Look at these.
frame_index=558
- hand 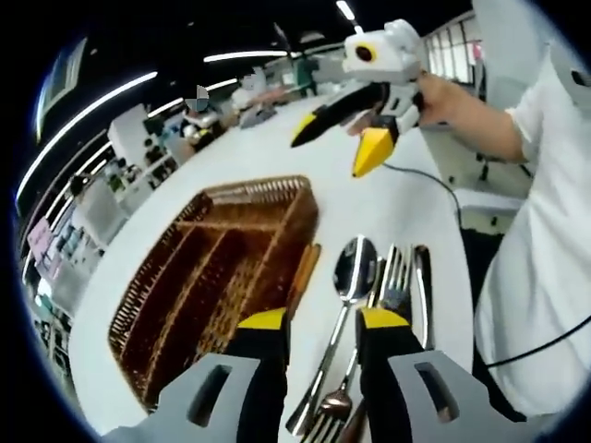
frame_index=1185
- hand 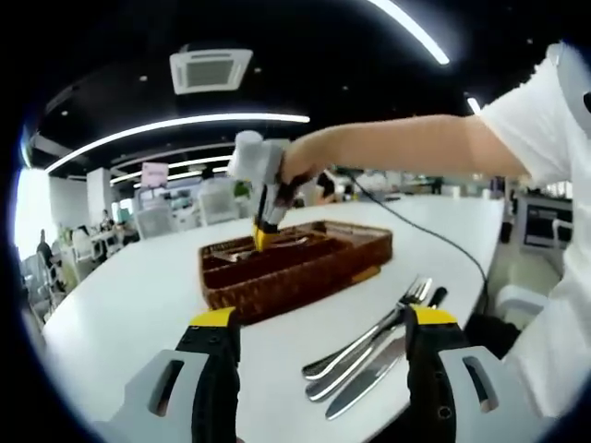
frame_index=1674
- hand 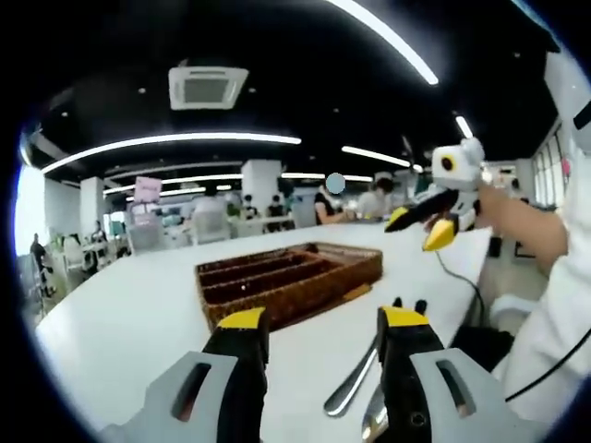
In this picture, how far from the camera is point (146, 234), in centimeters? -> approximately 148.3 centimeters
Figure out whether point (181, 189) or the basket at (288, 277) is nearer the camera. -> the basket at (288, 277)
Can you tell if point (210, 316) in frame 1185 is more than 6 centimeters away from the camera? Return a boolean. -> true
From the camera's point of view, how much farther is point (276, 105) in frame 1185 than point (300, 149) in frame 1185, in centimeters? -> approximately 266.0 centimeters
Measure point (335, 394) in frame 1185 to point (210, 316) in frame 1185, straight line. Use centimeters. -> approximately 11.1 centimeters
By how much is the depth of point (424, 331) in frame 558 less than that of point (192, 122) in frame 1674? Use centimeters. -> 212.6 centimeters
